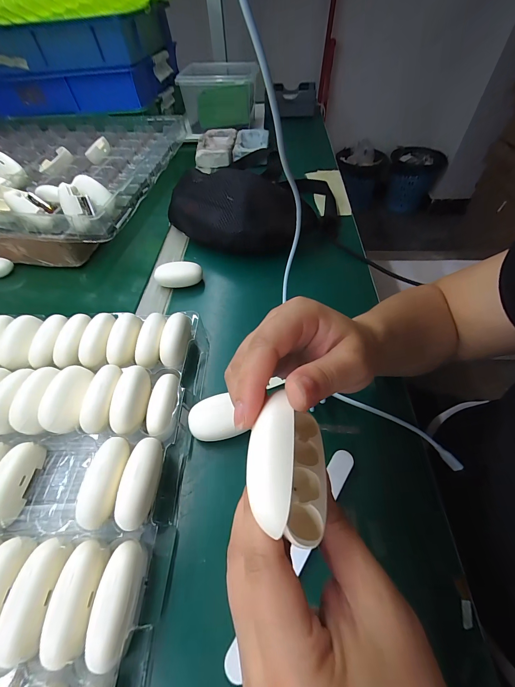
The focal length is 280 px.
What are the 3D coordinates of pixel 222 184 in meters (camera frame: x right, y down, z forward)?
(-0.054, -0.248, 0.440)

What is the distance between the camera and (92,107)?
66.1 centimetres

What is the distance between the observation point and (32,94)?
0.65m

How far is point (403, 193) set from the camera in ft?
4.97

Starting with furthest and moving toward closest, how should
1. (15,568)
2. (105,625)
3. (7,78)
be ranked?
(7,78)
(15,568)
(105,625)

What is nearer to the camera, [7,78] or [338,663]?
[338,663]

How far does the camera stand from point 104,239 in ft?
1.35

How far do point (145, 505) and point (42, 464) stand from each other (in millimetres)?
127

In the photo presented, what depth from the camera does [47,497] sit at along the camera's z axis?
0.26 m

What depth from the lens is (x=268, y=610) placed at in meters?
0.10

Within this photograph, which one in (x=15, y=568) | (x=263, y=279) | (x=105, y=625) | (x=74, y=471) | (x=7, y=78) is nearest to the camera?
(x=105, y=625)

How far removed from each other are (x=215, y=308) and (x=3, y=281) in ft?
1.20

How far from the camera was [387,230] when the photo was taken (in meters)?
1.60

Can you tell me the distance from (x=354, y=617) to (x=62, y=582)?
0.670 feet

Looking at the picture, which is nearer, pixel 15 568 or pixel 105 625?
pixel 105 625

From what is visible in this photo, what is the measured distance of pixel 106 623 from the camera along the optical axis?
18.6 cm

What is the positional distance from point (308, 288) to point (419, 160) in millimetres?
1500

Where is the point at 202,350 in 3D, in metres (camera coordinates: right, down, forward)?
(-0.067, 0.009, 0.346)

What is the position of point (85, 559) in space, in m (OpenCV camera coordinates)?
(-0.128, 0.160, 0.210)

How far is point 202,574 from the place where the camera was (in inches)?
8.77

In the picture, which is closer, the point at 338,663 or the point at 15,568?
the point at 338,663

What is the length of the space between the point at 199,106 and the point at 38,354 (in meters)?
0.80

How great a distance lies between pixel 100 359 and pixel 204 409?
0.442 ft
